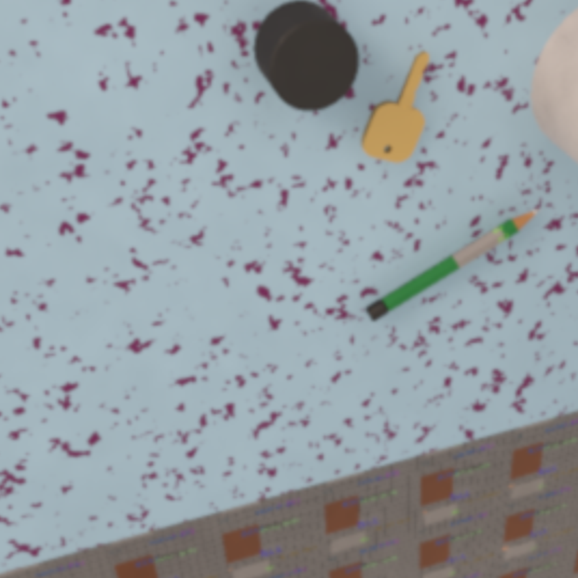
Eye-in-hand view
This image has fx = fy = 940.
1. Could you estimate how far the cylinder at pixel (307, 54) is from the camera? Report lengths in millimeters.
368
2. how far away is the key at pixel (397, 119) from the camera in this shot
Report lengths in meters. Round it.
0.42
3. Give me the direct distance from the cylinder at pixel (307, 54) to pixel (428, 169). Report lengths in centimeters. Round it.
10
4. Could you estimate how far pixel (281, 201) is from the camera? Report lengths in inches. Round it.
17
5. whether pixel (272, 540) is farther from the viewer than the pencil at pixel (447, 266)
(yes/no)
yes
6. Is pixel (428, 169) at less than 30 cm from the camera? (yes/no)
no
